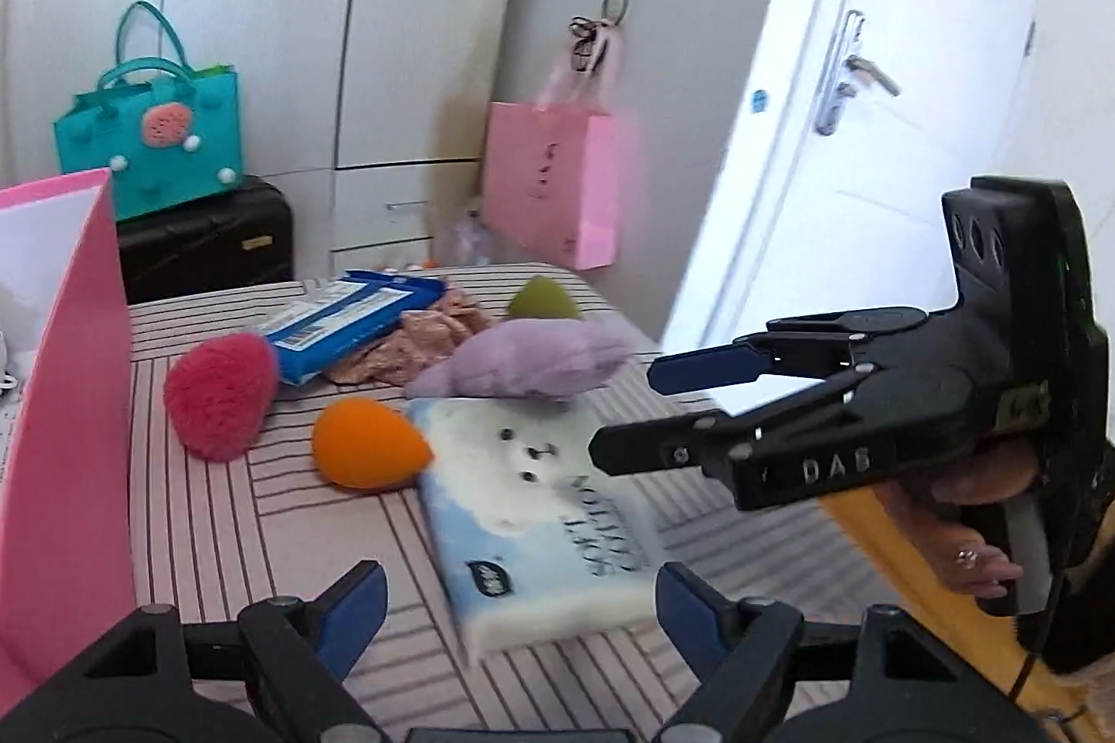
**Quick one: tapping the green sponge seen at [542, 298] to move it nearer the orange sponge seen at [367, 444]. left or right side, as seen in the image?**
Right

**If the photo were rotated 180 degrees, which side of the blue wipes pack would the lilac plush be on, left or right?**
Left

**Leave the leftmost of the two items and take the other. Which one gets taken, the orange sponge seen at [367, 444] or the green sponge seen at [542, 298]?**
The green sponge

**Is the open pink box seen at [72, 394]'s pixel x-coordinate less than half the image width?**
Yes

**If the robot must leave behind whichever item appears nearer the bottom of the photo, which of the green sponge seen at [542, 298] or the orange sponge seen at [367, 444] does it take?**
The green sponge

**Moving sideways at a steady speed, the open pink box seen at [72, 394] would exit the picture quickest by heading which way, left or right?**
Left

